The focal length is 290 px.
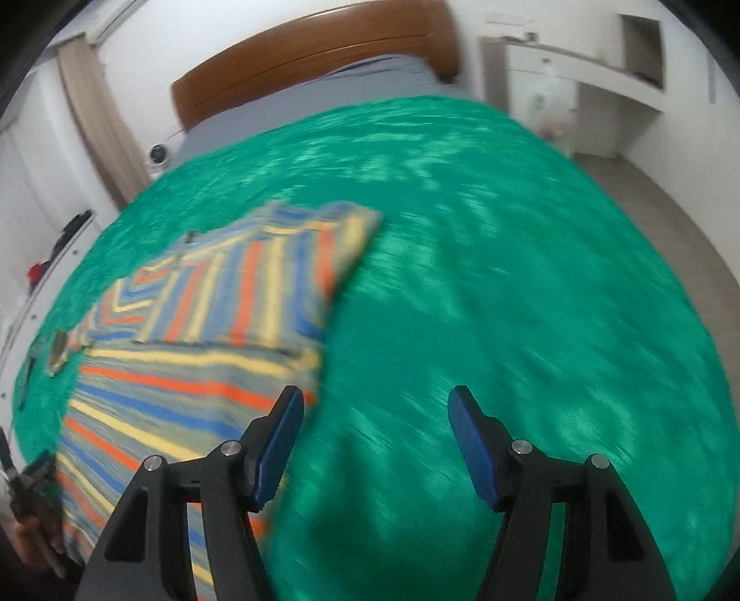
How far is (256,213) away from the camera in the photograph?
1.054 ft

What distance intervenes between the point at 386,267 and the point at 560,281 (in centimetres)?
13.6

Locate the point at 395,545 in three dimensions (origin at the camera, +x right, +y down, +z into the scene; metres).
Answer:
(0.011, 0.114, 0.107)

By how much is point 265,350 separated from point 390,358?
0.284 feet

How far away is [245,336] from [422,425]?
141mm

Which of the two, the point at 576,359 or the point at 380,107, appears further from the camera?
the point at 380,107

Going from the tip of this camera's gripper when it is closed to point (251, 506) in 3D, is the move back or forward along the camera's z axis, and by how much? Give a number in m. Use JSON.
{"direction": "back", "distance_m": 0.069}

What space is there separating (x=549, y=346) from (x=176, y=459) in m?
0.258

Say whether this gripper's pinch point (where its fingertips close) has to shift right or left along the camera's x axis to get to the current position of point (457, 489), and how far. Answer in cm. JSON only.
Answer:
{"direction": "right", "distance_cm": 4.1}

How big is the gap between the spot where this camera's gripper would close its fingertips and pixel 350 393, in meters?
0.040

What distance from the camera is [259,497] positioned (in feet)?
0.200

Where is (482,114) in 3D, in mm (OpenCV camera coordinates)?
(255, -473, 508)

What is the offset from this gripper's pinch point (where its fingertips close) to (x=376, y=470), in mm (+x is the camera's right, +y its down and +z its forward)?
(0, 45, 5)

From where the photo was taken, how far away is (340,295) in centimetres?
21.5

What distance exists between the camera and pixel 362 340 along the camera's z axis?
0.612ft

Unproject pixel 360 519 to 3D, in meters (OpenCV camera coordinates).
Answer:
(-0.007, 0.104, 0.118)

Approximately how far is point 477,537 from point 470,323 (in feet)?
0.427

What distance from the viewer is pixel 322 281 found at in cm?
21.7

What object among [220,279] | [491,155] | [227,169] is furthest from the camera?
[227,169]

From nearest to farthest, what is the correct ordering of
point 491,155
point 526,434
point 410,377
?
1. point 526,434
2. point 410,377
3. point 491,155

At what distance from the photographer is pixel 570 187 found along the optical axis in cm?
24.6

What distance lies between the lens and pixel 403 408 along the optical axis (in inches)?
6.05

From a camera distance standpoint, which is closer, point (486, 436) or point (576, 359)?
point (486, 436)

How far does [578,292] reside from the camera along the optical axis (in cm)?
16.6

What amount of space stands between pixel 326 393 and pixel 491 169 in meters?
0.303

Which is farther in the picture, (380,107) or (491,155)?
(380,107)

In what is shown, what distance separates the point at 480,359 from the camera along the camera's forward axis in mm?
161
